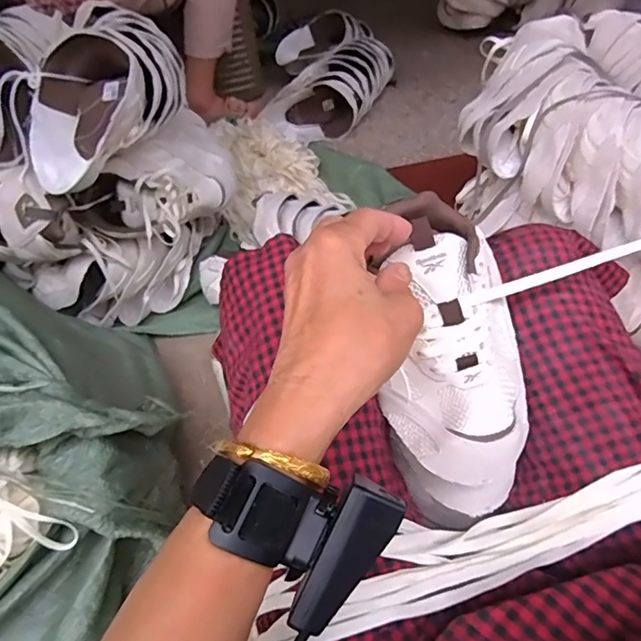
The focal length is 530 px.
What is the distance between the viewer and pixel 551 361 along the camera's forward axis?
15.36 inches

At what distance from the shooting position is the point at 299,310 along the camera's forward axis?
26.0 cm

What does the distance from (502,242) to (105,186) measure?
0.598 meters

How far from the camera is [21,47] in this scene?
0.869 meters

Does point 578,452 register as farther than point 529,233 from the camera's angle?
No

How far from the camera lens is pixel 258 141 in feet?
3.872

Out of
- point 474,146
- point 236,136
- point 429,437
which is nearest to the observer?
point 429,437

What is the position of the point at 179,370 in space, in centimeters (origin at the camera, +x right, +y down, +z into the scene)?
(-23.7, 8.5, 90.3)

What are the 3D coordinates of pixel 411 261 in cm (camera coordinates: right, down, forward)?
(6.4, -4.1, 37.0)

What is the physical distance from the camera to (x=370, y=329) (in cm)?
24.7

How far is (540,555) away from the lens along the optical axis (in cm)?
33.6

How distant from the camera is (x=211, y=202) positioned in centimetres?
89.1

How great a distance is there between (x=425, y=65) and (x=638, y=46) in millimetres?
872

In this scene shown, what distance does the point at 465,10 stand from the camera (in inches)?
64.43

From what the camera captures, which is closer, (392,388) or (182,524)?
(182,524)

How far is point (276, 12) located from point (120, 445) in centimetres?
166.6

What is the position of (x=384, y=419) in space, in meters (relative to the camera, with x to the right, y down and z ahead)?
(0.049, 0.075, 0.394)

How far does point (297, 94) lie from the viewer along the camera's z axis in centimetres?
125.7

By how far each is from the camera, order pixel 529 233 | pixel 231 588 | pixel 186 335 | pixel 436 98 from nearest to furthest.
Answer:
pixel 231 588, pixel 529 233, pixel 186 335, pixel 436 98

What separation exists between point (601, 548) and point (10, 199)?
2.549 ft

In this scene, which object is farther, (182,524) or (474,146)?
(474,146)

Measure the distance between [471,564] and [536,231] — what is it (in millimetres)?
269

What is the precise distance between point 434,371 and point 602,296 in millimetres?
164
